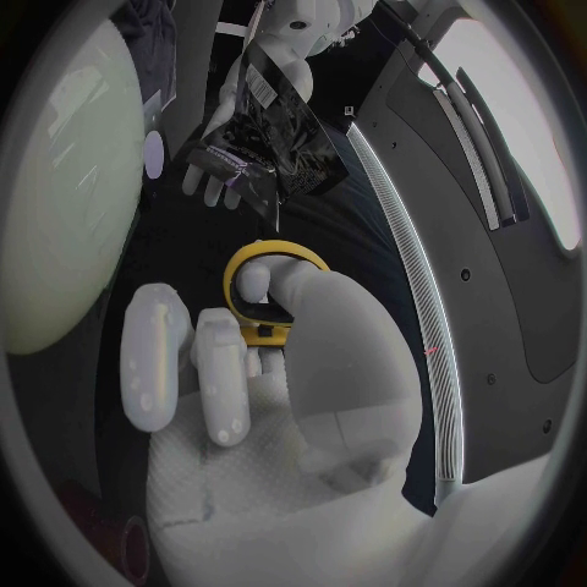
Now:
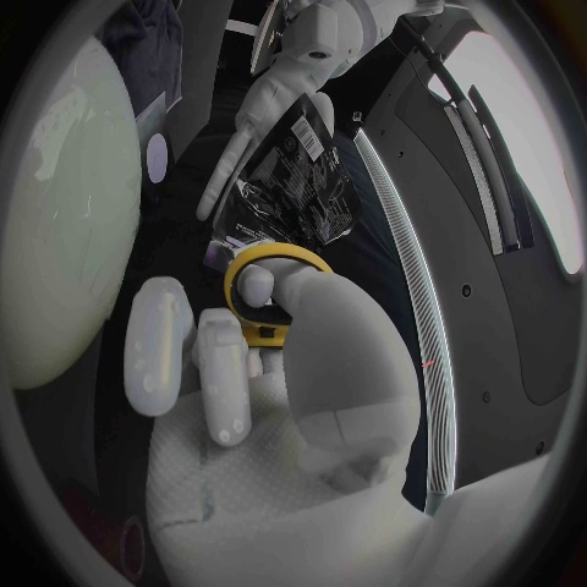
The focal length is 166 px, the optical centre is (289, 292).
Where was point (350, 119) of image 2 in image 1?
[342, 113]
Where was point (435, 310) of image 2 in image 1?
[436, 296]
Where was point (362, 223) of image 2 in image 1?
[359, 215]
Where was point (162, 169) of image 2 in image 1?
[158, 166]
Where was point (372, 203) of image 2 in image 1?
[367, 195]
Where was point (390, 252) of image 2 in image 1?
[388, 242]
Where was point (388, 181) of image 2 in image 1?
[382, 172]
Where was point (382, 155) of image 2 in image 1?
[375, 147]
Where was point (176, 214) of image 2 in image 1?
[173, 215]
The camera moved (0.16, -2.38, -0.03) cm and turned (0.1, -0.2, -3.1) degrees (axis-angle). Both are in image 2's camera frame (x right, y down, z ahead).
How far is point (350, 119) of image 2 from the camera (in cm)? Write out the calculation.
Same point in image 1: (342, 113)
Lens distortion: too large to triangulate
Depth by eye ≈ 200.8 cm
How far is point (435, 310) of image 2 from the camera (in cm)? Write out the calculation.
Same point in image 1: (436, 296)
Lens distortion: too large to triangulate
Depth by eye ≈ 103.2 cm
